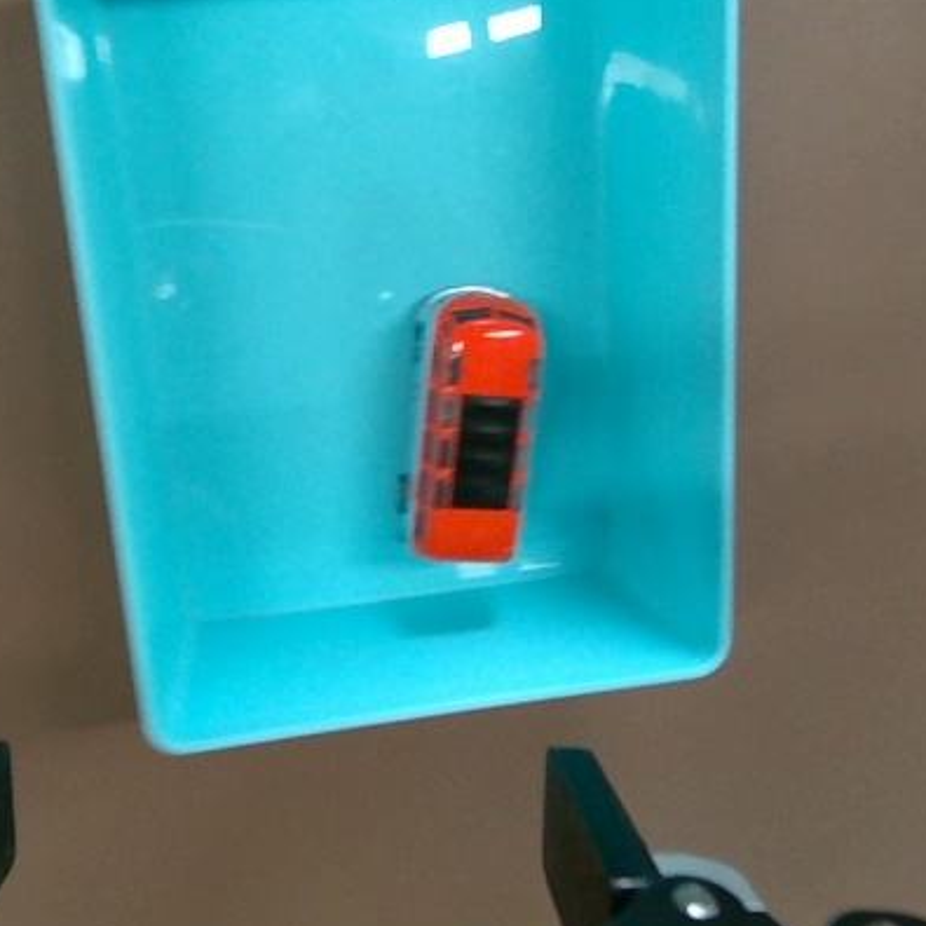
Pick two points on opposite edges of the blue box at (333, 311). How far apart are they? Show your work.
Real size ≈ 24.3 cm
Edge pixels: (83, 311), (734, 311)
Size in the image = 734 − 83 = 651 px
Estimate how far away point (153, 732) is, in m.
0.346
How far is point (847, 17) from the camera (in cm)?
42.5
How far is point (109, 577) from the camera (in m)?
0.434
